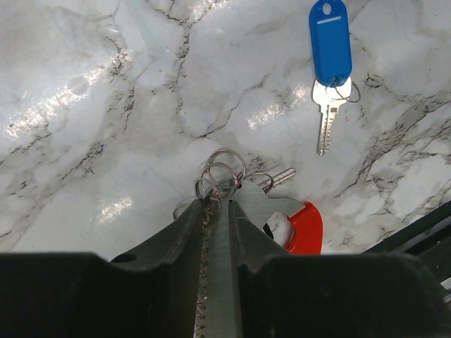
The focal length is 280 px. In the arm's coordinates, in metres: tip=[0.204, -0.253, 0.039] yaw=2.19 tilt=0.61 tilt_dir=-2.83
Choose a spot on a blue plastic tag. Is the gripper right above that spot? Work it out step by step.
Blue plastic tag: at (329, 26)
Going straight down, the gripper lands at: (208, 190)
Gap right in the picture ≈ 0.069 m
Gap up in the picture ≈ 0.096 m
Picture right, in the arm's axes = (cos(yaw), sin(yaw)) = (cos(2.19), sin(2.19)) = (-0.580, 0.814)
Picture up, in the arm's axes = (-sin(yaw), cos(yaw)) = (-0.814, -0.580)
Move = gap right * picture right + gap up * picture up = 0.069 * (-0.580, 0.814) + 0.096 * (-0.814, -0.580) = (-0.118, 0.000) m
Goal = tip + move = (0.204, -0.253) + (-0.118, 0.000) = (0.086, -0.253) m
Distance to move = sqrt((-0.118)^2 + 0.000^2) = 0.118 m
Lined up (within 0.02 m)? 0.118 >= 0.02, so no
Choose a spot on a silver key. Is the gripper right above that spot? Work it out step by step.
Silver key: at (329, 98)
Going straight down, the gripper lands at: (208, 190)
Gap right in the picture ≈ 0.077 m
Gap up in the picture ≈ 0.056 m
Picture right, in the arm's axes = (cos(yaw), sin(yaw)) = (cos(2.19), sin(2.19)) = (-0.580, 0.814)
Picture up, in the arm's axes = (-sin(yaw), cos(yaw)) = (-0.814, -0.580)
Move = gap right * picture right + gap up * picture up = 0.077 * (-0.580, 0.814) + 0.056 * (-0.814, -0.580) = (-0.090, 0.030) m
Goal = tip + move = (0.204, -0.253) + (-0.090, 0.030) = (0.114, -0.223) m
Distance to move = sqrt((-0.090)^2 + 0.030^2) = 0.095 m
Lined up (within 0.02 m)? 0.095 >= 0.02, so no
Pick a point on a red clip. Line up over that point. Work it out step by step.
Red clip: at (306, 242)
Going straight down, the gripper lands at: (208, 190)
Gap right in the picture ≈ 0.067 m
Gap up in the picture ≈ -0.043 m
Picture right, in the arm's axes = (cos(yaw), sin(yaw)) = (cos(2.19), sin(2.19)) = (-0.580, 0.814)
Picture up, in the arm's axes = (-sin(yaw), cos(yaw)) = (-0.814, -0.580)
Move = gap right * picture right + gap up * picture up = 0.067 * (-0.580, 0.814) + (-0.043) * (-0.814, -0.580) = (-0.004, 0.079) m
Goal = tip + move = (0.204, -0.253) + (-0.004, 0.079) = (0.200, -0.174) m
Distance to move = sqrt((-0.004)^2 + 0.079^2) = 0.079 m
Lined up before the move (within 0.02 m)? 0.079 >= 0.02, so no
